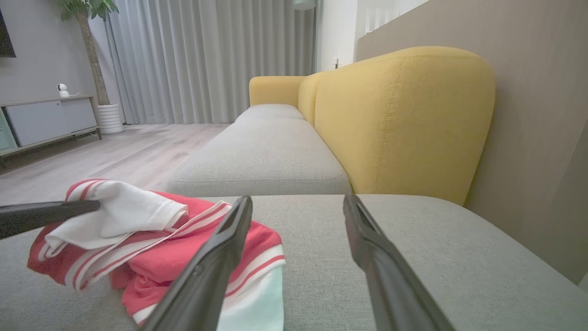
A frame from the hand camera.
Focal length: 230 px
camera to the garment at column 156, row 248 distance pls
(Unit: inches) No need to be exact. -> ~8 inches
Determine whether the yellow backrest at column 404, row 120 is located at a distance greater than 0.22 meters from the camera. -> Yes
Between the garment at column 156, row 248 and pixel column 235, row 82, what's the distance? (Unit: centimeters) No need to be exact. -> ~371 centimeters
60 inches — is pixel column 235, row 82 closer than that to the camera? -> No
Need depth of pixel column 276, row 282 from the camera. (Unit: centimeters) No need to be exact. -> ~18 centimeters
